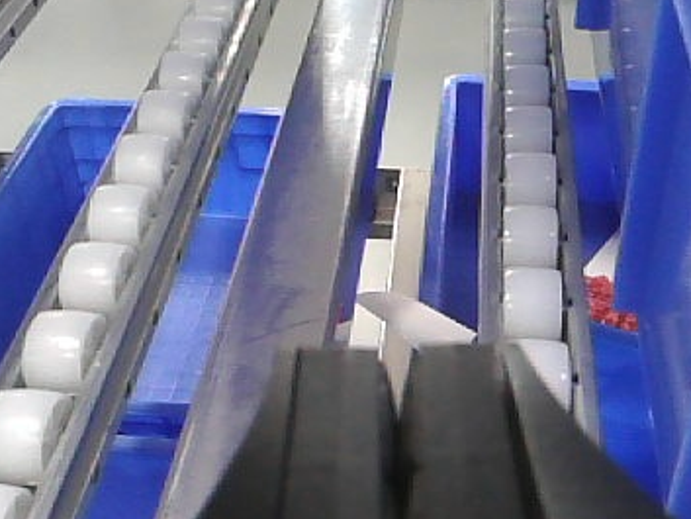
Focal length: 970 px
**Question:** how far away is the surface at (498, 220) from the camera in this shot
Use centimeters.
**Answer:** 41.0 cm

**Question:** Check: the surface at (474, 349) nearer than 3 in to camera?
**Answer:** no

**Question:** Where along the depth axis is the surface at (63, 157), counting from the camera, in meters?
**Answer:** 1.088 m

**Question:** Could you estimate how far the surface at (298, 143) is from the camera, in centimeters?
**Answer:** 39.6 cm

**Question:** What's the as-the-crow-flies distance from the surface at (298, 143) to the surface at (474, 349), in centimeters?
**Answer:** 29.1 cm

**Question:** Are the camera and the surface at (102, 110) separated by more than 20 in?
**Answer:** yes

